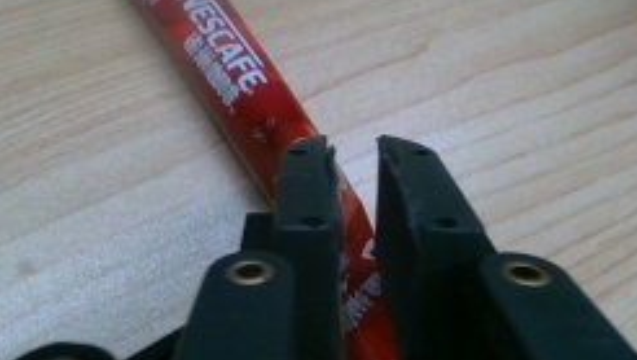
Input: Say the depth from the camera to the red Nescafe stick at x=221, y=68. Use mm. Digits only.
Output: 122
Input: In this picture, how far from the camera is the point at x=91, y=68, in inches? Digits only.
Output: 5.5
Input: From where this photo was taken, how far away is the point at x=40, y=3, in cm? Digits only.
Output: 14.7
